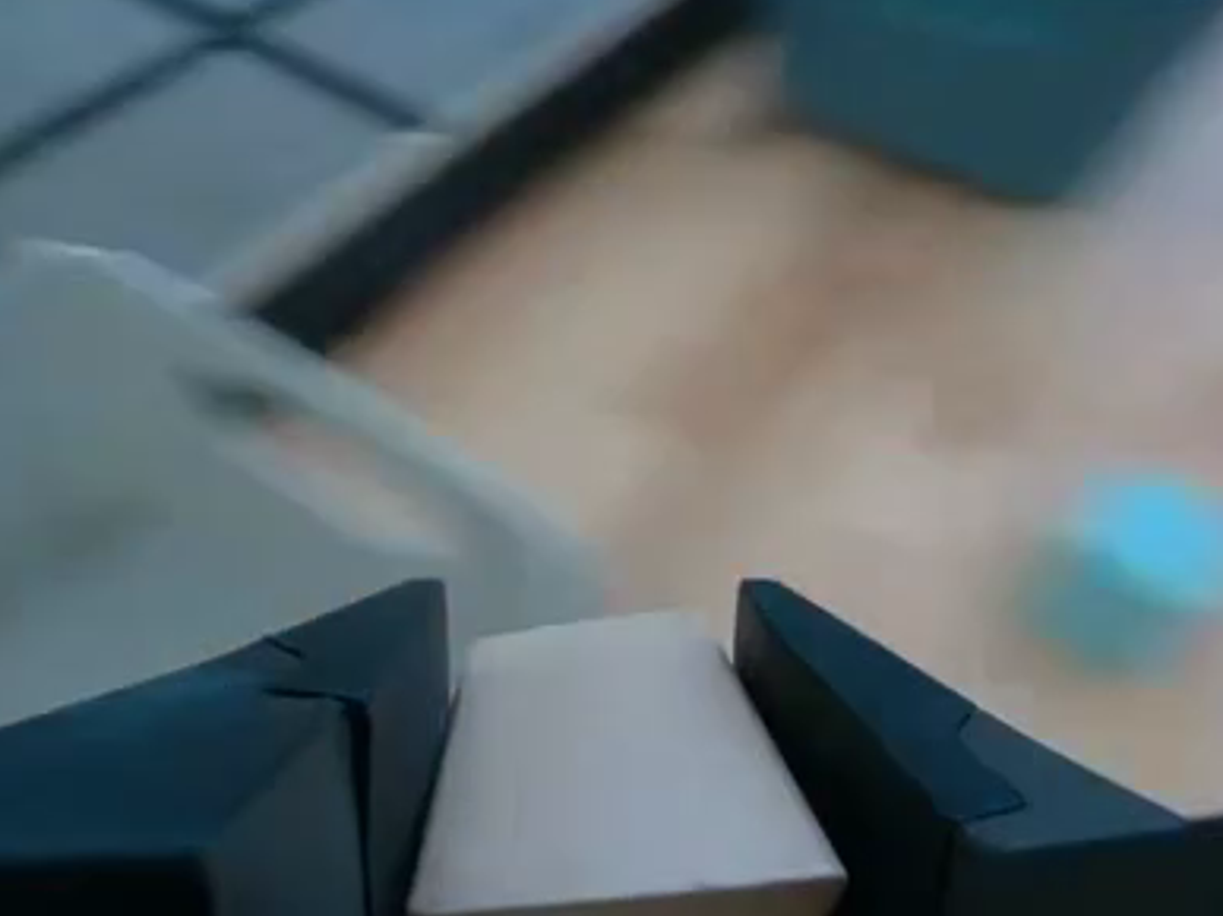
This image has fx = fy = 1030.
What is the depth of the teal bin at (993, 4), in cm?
28.1
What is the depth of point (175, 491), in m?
0.22
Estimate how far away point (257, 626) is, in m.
0.23
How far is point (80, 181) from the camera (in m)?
1.65
